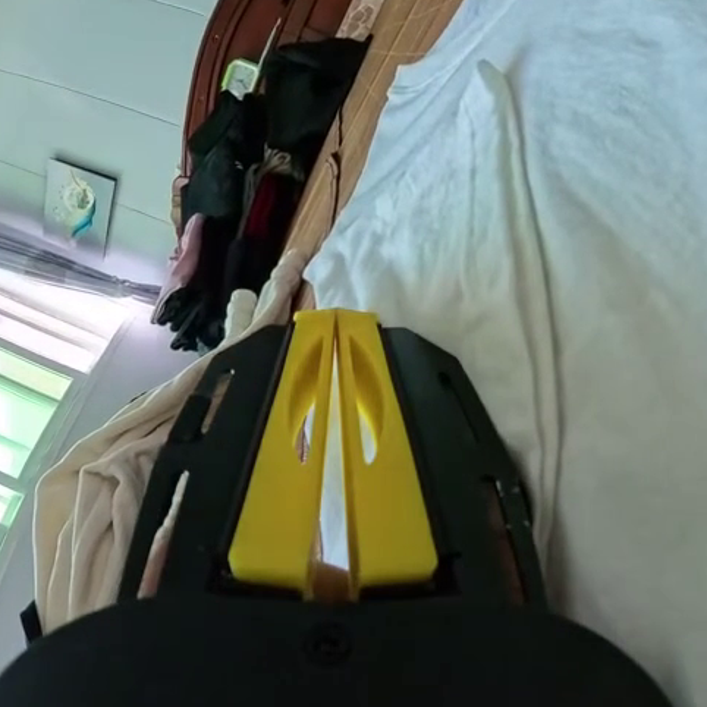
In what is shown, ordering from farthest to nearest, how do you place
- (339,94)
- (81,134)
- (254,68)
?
(81,134) → (254,68) → (339,94)

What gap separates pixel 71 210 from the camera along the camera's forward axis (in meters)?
2.585

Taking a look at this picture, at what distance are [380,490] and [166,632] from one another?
44 millimetres

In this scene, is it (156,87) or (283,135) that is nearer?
(283,135)

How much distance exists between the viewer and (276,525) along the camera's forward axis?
68 mm

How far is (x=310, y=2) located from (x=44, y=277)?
9.425ft

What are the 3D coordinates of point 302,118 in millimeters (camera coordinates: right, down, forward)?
(-181, -872, 1376)

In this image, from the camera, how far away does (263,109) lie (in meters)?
1.524

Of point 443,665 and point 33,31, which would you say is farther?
point 33,31

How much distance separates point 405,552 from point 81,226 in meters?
3.515

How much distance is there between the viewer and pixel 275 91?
4.794 feet

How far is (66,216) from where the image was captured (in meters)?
2.609

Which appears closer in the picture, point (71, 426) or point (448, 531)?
point (448, 531)

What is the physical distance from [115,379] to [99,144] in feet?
5.643

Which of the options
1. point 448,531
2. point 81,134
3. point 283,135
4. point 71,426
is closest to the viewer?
point 448,531

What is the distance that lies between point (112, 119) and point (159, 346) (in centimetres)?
171.8

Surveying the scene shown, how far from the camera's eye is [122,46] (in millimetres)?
1852

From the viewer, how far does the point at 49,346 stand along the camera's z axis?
2.942 m

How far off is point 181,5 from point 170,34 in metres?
0.193

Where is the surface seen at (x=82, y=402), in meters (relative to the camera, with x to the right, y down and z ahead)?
(-1.999, 0.395, 2.668)

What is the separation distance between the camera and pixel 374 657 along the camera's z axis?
0.157 feet

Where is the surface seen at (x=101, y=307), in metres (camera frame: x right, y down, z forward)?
(-2.150, -0.372, 3.128)

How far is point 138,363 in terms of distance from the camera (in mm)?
2917
